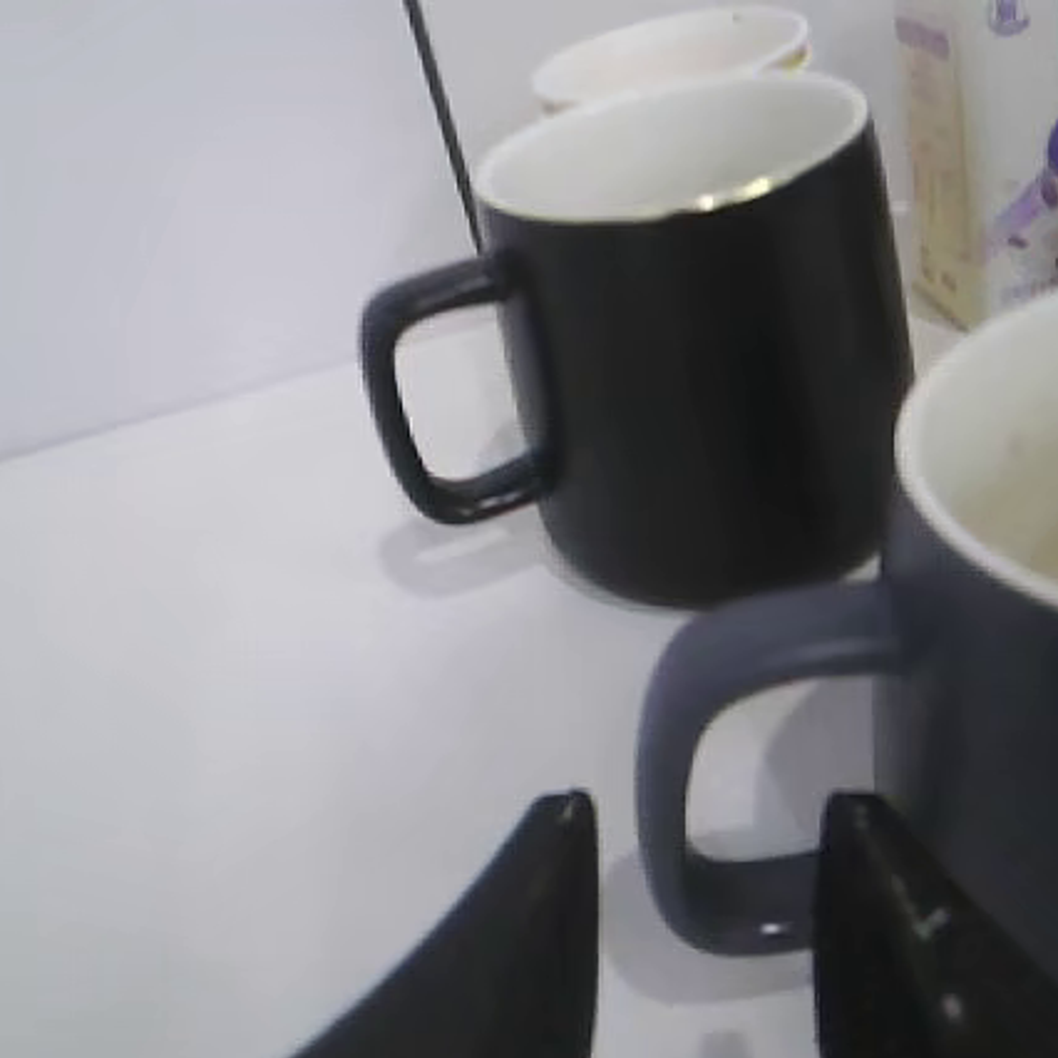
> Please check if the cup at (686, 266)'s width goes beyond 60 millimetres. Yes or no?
yes
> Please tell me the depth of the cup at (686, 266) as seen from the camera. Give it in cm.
21.8 centimetres
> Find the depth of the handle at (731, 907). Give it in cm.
17.0 centimetres
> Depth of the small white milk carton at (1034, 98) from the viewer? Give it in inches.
11.7 inches
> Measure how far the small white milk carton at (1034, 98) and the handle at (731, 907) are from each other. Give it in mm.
220 millimetres
